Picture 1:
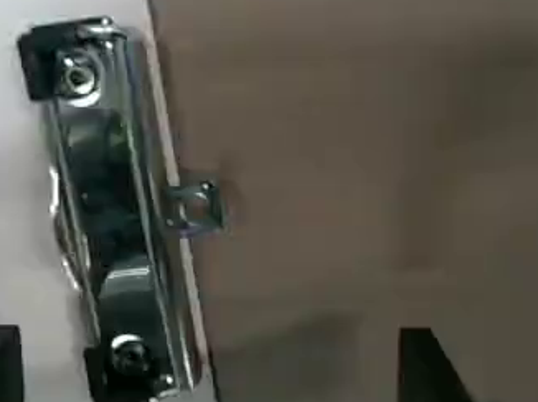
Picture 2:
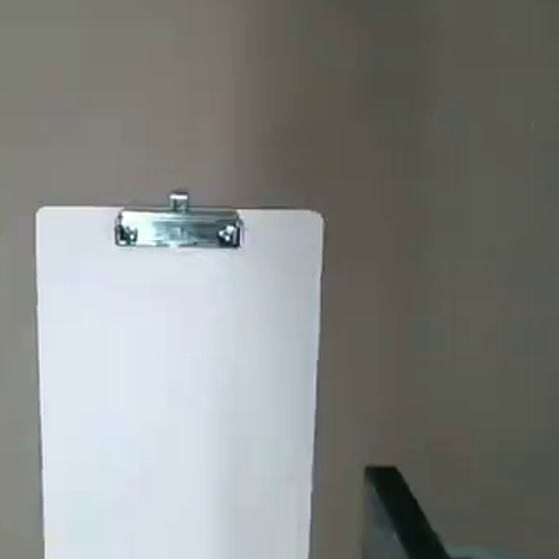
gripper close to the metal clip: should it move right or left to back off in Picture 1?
Right.
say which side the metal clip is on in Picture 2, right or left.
Left.
